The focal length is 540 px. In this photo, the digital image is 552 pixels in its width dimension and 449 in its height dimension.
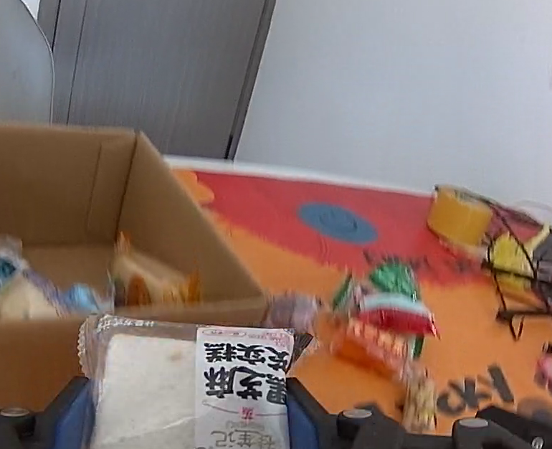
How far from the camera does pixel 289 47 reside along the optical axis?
183.9cm

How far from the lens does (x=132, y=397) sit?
12.4 cm

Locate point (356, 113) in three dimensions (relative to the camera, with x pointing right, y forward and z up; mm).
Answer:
(233, 1480, 312)

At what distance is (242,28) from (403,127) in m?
0.929

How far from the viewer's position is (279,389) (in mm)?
130

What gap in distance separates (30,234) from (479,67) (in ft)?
3.360

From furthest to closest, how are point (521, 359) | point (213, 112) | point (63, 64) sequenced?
point (213, 112) → point (63, 64) → point (521, 359)

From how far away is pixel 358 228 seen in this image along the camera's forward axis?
580 millimetres

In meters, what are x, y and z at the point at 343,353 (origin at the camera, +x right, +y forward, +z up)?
(0.049, 0.366, -0.089)

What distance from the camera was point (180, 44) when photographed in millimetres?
1882

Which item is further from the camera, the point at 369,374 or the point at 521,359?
the point at 521,359

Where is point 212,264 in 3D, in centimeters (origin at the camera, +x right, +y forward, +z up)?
(-3.2, 27.0, -2.0)

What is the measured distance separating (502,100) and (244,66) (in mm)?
1222

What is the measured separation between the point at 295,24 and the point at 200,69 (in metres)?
0.414

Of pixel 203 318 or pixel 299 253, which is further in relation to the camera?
pixel 299 253

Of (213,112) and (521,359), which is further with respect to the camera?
(213,112)

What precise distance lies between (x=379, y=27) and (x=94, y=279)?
1.262m

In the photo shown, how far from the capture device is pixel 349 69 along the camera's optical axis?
1513 millimetres

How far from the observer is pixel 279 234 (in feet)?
1.676

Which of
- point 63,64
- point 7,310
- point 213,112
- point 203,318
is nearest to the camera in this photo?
point 203,318

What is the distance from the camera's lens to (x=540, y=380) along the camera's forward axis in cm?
42.2

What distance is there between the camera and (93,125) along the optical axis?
1.888 metres

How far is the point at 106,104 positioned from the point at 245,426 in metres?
1.919
